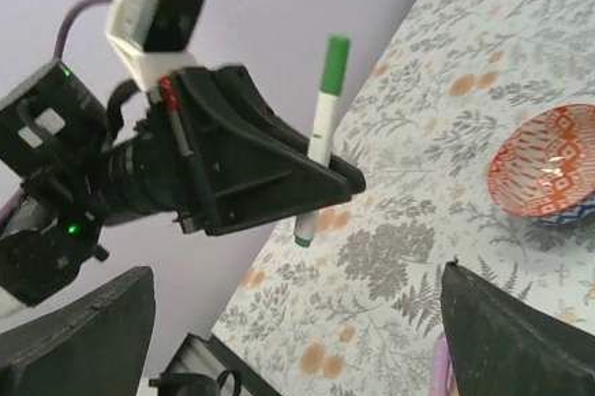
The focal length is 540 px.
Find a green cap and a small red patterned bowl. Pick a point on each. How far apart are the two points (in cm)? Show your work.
Green cap: pixel (337, 47), depth: about 27.2 cm
Small red patterned bowl: pixel (553, 174), depth: about 50.2 cm
Gap across the image: about 22.3 cm
Depth gap = 50.2 - 27.2 = 23.0 cm
Total distance = sqrt(gap across the image^2 + depth gap^2) = sqrt(22.3^2 + 23.0^2) = 32.0 cm
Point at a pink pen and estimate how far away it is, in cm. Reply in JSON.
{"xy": [441, 378], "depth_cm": 46.6}
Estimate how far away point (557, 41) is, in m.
0.622
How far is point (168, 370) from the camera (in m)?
0.859
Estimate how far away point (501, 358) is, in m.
0.103
